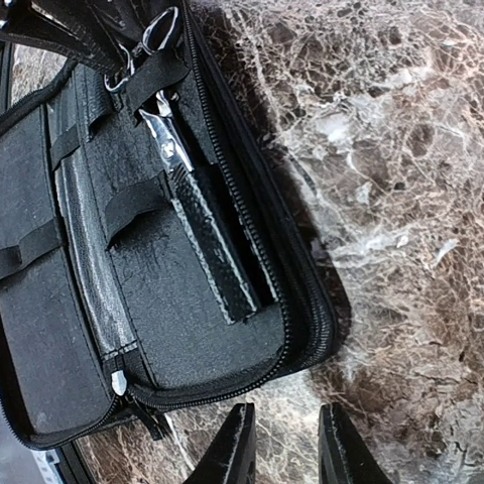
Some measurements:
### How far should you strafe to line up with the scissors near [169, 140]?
left: 1.8in

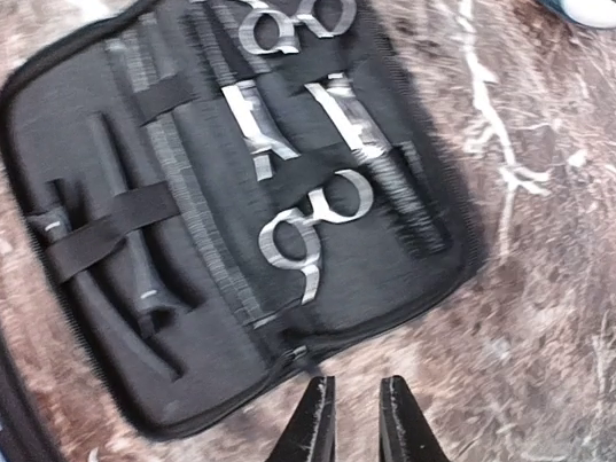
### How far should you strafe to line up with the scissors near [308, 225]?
left: 0.9in

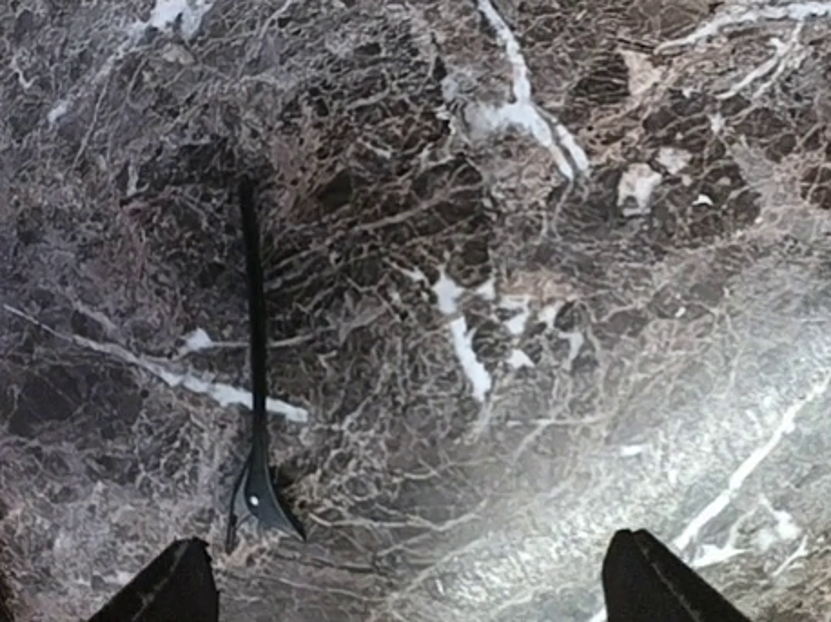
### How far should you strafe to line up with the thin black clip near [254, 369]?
left: 1.8in

